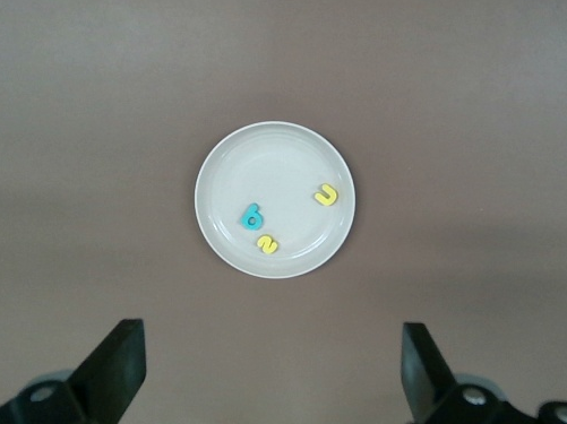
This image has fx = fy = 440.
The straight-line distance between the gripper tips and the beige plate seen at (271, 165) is 398 mm.
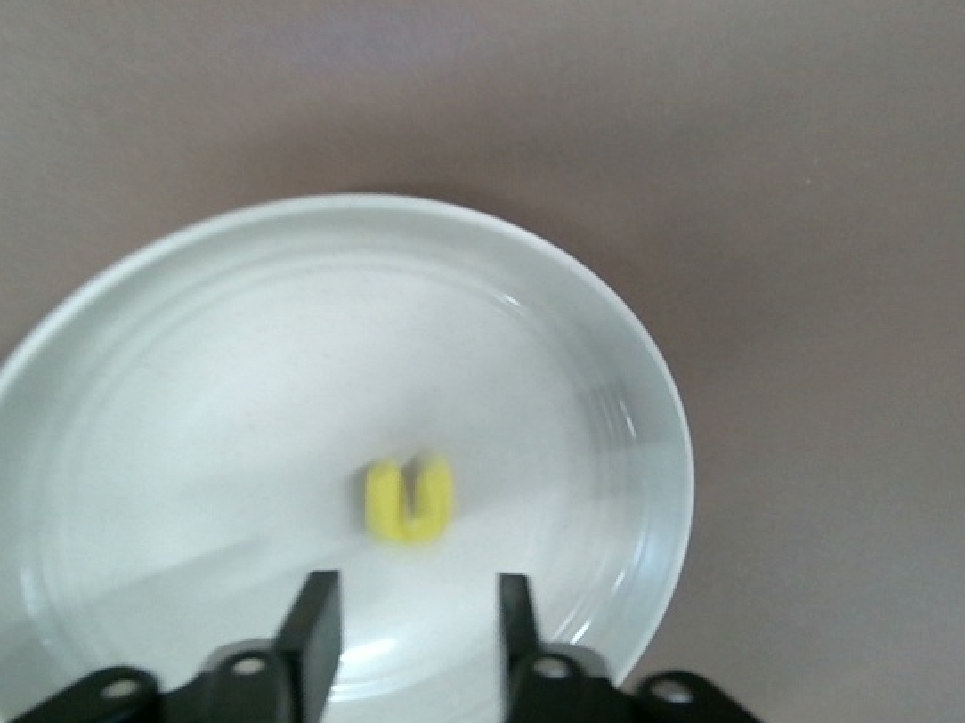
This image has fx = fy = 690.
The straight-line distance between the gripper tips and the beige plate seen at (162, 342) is 92 mm.
